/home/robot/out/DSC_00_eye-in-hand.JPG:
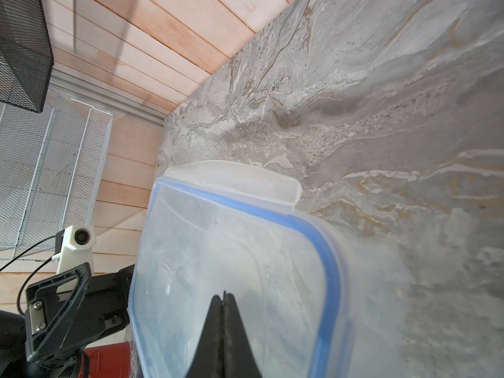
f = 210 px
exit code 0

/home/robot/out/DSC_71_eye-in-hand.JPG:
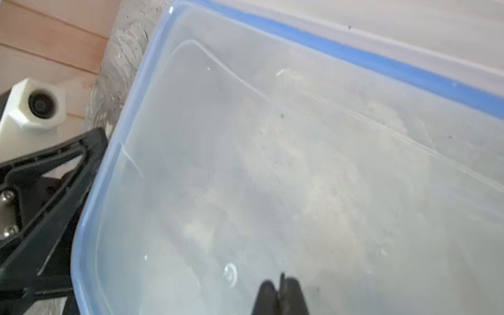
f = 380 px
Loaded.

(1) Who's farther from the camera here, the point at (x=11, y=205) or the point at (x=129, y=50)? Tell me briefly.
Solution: The point at (x=129, y=50) is the more distant one.
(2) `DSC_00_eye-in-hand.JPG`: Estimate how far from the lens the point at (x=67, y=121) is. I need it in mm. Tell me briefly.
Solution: 422mm from the camera.
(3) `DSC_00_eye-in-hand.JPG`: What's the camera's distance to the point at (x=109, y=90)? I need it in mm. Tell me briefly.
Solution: About 522mm.
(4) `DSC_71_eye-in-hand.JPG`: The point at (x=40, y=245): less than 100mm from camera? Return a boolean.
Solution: false
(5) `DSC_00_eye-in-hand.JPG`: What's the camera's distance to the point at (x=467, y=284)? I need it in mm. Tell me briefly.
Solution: 114mm from the camera.
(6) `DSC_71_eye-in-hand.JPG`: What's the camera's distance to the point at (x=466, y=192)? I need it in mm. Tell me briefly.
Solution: It's 153mm away.
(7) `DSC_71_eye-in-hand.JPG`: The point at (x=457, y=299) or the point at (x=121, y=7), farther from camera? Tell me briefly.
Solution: I think the point at (x=121, y=7).
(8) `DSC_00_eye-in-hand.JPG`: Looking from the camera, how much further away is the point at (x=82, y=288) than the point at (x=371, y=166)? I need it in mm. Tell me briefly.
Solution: 26mm behind.
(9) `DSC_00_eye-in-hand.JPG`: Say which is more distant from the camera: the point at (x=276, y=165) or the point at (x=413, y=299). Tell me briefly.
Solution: The point at (x=276, y=165), it's more distant.
